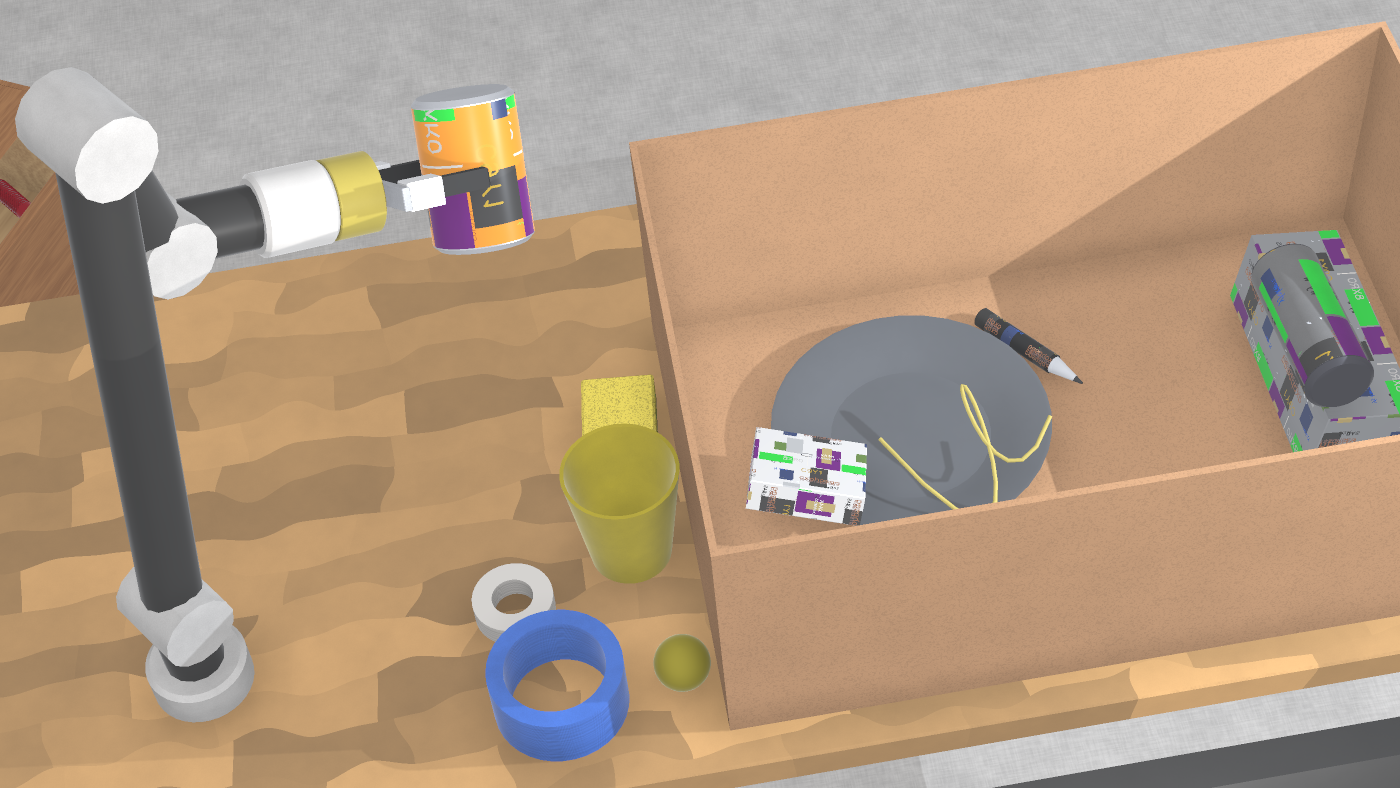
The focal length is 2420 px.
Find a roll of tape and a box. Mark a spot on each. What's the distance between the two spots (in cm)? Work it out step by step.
Roll of tape: pixel (541, 648), depth: about 181.4 cm
Box: pixel (807, 476), depth: about 184.6 cm
Gap across the image: about 23.8 cm
Depth gap = 184.6 - 181.4 = 3.2 cm
Total distance = sqrt(gap across the image^2 + depth gap^2) = sqrt(23.8^2 + 3.2^2) = 24.0 cm
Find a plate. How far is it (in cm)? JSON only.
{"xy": [920, 411], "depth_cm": 195.0}
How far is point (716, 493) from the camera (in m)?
1.92
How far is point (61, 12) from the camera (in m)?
3.59
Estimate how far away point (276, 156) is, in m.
3.37
